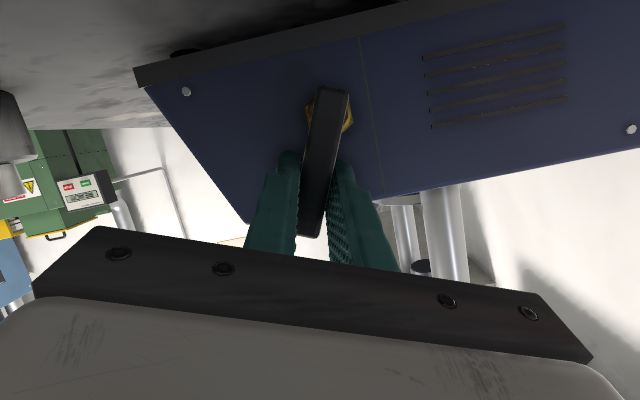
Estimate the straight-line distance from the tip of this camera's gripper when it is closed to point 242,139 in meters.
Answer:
0.053

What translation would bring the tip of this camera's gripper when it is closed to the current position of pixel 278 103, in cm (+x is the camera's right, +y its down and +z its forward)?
(-2.1, -4.5, 1.2)

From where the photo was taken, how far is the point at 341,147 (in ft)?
0.662

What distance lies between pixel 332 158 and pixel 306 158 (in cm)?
1.3

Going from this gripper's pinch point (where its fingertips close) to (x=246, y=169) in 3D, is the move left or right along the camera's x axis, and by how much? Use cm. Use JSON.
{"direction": "left", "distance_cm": 4.3}

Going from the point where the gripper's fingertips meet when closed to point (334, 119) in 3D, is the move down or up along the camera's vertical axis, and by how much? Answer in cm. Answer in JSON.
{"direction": "up", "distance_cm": 2.4}

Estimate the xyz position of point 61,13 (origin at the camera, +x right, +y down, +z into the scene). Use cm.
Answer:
(-10.4, -7.5, 13.0)

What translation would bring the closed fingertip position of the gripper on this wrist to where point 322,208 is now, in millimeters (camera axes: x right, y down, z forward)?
(5, 19, -21)

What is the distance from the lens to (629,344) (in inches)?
20.28

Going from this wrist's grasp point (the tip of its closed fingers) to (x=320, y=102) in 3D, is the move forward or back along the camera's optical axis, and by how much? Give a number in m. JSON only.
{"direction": "back", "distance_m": 0.033}

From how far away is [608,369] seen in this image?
1.881 ft

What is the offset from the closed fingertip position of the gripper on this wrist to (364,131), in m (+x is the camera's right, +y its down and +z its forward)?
(0.032, -0.028, 0.014)

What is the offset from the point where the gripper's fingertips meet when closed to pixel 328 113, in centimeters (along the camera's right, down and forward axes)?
(0.8, -2.7, -3.2)

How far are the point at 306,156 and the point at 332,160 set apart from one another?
1.3cm

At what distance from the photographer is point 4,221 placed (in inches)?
58.22

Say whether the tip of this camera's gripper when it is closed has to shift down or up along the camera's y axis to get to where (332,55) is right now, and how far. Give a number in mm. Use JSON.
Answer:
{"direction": "up", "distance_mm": 71}

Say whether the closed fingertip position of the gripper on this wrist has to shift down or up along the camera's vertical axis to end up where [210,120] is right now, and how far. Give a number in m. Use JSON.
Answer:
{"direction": "up", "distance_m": 0.035}

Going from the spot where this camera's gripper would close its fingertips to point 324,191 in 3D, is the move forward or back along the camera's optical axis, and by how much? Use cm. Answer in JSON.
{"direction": "back", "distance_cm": 2.3}

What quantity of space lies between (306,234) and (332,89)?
0.239ft

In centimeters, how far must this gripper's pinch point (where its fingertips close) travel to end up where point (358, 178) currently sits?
3.6
